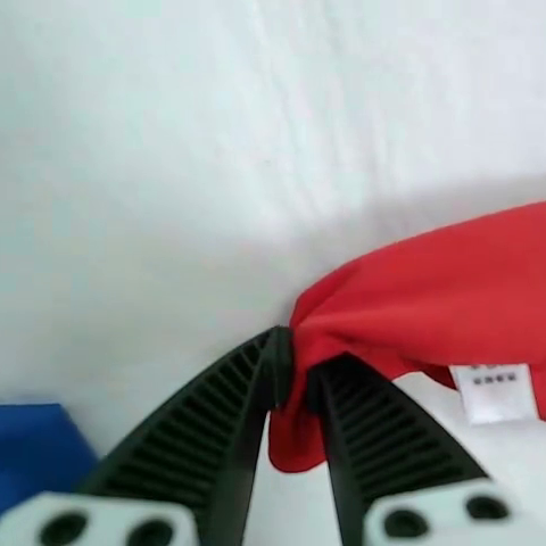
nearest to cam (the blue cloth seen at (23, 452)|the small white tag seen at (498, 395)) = small white tag
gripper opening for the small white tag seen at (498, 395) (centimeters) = 2
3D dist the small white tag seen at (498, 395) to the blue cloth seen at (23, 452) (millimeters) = 140
